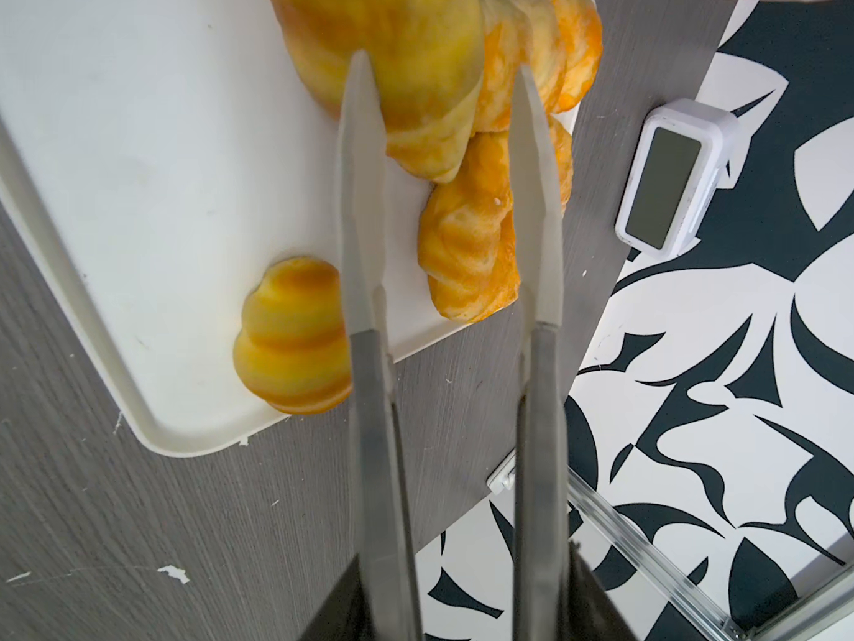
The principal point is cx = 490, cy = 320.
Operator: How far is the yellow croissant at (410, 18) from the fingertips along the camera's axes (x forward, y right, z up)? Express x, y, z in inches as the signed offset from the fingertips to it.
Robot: (1.1, -0.6, 5.4)
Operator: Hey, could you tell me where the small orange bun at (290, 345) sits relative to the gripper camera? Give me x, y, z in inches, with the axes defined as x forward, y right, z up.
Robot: (8.1, -3.4, -0.2)
